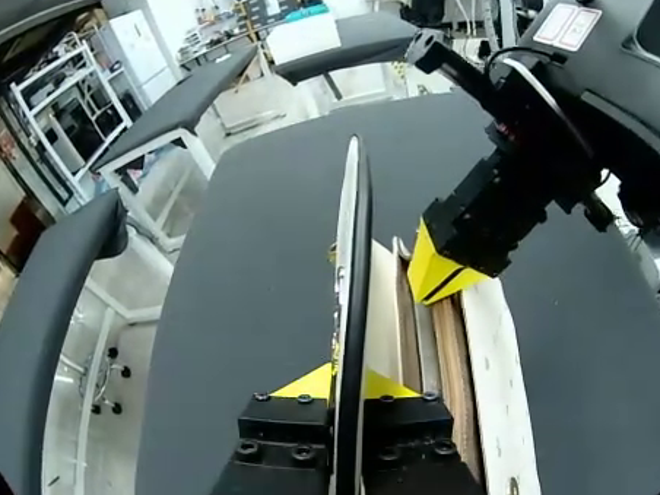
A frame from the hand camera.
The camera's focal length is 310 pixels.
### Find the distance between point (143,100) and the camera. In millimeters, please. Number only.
3406

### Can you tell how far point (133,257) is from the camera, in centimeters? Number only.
202.0

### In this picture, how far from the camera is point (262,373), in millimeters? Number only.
328

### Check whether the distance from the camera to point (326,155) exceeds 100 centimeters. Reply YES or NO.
NO

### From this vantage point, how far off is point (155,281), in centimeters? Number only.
173.5

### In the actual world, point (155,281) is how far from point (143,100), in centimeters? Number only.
320.9

